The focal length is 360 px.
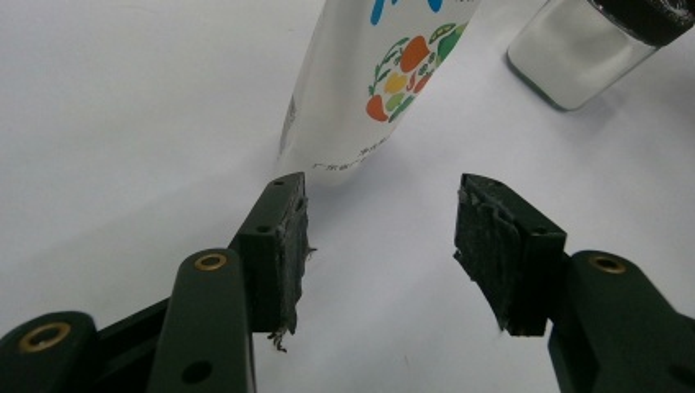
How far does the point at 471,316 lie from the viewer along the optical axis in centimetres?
17.0

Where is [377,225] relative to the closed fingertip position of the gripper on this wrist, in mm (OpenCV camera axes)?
(5, 12, 66)

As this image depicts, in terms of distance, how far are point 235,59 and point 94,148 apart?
0.281 feet

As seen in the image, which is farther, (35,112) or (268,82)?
(268,82)

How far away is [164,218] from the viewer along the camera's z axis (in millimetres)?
147

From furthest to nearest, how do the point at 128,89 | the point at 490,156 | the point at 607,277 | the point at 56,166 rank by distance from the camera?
the point at 490,156 > the point at 128,89 > the point at 56,166 > the point at 607,277

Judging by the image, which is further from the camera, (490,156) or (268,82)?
(490,156)

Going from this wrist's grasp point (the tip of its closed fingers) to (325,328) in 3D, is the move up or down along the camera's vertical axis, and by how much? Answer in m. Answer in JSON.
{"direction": "down", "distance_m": 0.053}

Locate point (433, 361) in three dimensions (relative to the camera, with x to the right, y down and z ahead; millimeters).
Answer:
(37, 72, 155)

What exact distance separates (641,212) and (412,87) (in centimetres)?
21.7

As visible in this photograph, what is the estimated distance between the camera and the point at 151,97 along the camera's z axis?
17.1 cm

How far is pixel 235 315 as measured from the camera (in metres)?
0.058

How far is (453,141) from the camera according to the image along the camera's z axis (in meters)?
0.221

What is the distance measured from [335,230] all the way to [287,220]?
0.087 m

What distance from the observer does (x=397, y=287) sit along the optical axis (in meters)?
0.165

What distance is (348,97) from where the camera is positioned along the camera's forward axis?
0.400ft

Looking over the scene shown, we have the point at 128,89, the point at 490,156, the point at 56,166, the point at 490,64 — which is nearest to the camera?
the point at 56,166

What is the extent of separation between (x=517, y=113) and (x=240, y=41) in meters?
0.193

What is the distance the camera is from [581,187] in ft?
0.785

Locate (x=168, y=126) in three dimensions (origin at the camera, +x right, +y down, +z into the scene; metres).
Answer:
(-0.084, -0.033, 0.166)

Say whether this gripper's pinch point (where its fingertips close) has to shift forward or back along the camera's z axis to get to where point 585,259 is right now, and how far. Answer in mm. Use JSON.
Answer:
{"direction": "back", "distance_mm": 41}

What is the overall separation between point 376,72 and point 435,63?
0.106 ft

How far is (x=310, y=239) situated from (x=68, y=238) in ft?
0.307

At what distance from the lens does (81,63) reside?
0.168m

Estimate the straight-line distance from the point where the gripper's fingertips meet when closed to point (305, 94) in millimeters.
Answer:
48

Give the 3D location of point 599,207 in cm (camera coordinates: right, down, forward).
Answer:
(16.8, 0.7, 23.6)

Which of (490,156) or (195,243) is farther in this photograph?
(490,156)
